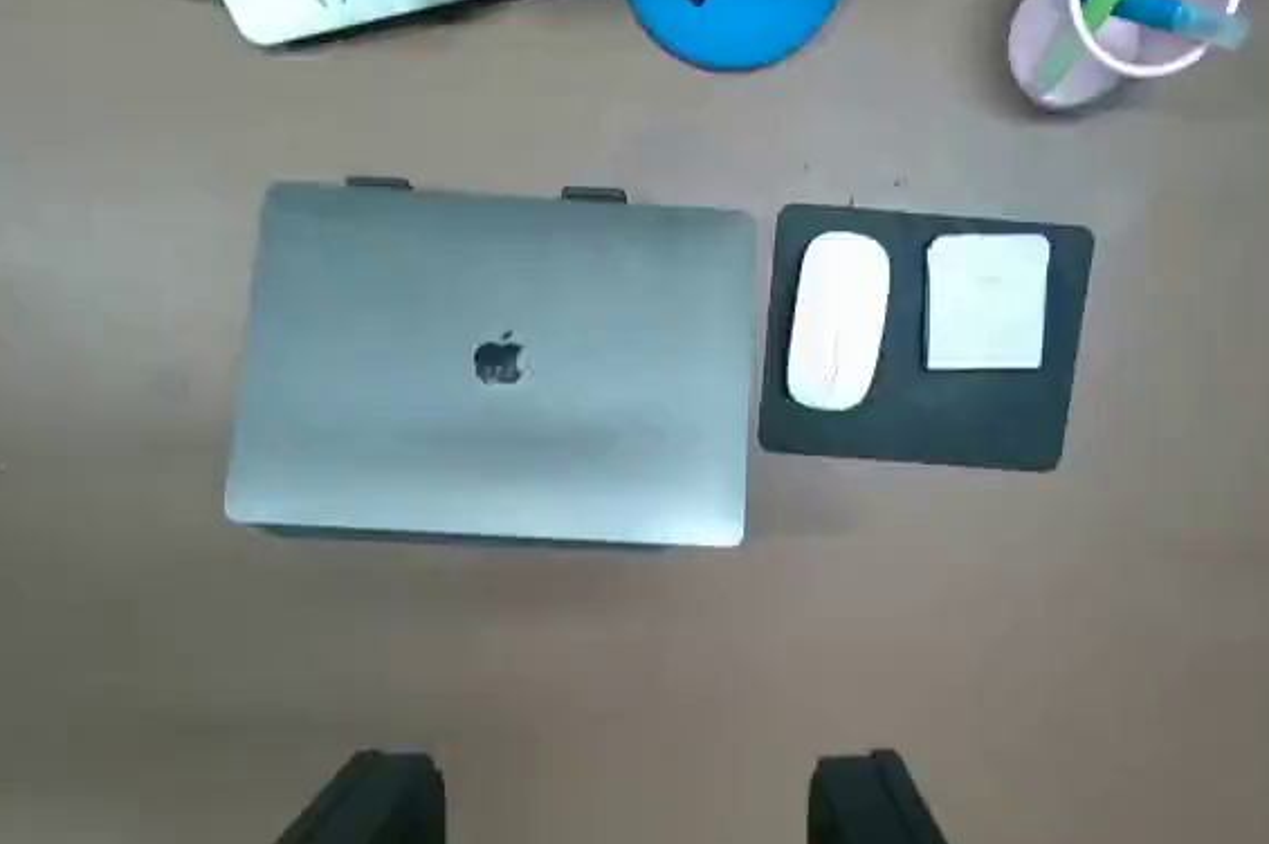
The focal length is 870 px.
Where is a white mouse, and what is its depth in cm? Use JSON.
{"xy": [836, 326], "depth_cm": 55.4}
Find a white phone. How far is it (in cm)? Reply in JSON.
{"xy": [987, 299], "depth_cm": 55.9}
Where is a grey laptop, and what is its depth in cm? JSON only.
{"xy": [495, 367], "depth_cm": 52.0}
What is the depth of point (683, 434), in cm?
51.9
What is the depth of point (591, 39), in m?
0.543
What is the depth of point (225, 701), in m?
0.633
